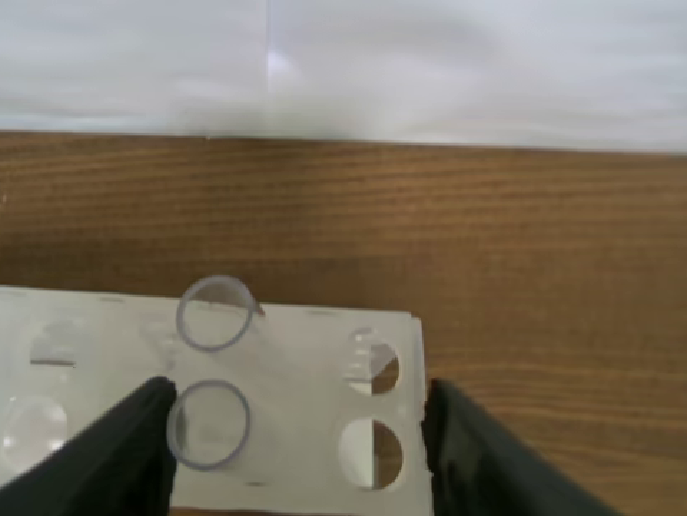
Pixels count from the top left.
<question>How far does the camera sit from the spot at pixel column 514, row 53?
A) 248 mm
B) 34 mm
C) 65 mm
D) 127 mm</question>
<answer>A</answer>
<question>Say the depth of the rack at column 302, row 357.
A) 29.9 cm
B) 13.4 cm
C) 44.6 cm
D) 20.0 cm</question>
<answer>B</answer>
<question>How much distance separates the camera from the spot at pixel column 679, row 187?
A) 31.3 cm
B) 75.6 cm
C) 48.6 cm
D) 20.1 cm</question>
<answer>A</answer>
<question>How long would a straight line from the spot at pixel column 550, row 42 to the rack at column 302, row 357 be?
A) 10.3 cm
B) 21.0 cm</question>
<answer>B</answer>
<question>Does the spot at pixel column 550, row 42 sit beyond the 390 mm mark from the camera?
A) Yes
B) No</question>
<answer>B</answer>
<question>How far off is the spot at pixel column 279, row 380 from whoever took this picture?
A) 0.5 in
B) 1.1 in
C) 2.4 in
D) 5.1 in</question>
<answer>D</answer>
